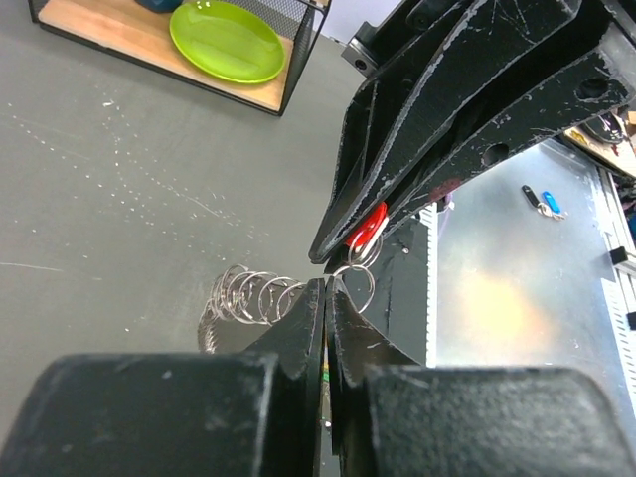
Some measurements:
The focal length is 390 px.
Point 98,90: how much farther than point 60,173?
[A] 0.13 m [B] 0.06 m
[B] 0.06 m

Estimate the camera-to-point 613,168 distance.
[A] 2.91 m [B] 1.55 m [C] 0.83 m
[C] 0.83 m

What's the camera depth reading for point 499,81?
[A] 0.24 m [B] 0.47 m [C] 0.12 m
[C] 0.12 m

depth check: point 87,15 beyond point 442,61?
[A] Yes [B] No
[A] Yes

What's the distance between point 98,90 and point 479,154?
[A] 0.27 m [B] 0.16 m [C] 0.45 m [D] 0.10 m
[C] 0.45 m

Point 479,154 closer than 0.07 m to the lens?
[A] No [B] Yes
[A] No

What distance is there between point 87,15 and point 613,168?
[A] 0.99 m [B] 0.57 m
[A] 0.99 m

